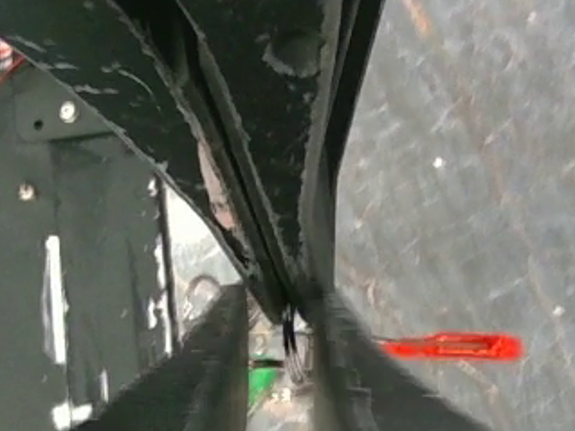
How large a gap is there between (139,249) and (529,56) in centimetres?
25.4

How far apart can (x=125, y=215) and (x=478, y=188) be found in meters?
0.20

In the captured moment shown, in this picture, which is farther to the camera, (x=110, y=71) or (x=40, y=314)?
(x=40, y=314)

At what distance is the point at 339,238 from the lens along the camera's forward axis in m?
0.45

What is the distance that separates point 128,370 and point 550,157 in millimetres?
268

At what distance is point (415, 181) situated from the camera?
0.45 meters

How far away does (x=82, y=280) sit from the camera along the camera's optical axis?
1.467ft

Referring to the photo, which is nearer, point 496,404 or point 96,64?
point 96,64

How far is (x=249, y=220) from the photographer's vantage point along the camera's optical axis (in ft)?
0.44

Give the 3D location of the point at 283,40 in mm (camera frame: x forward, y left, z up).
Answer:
(98, 0, 22)

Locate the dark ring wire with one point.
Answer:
(296,348)

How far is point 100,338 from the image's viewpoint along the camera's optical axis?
442mm

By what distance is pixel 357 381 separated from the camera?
0.10 meters

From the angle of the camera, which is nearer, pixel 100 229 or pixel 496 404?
pixel 496 404

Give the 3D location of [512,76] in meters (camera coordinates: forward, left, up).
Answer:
(0.456, -0.132, 0.081)

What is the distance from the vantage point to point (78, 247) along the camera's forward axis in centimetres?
45.0

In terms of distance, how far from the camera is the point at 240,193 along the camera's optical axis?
0.13 m
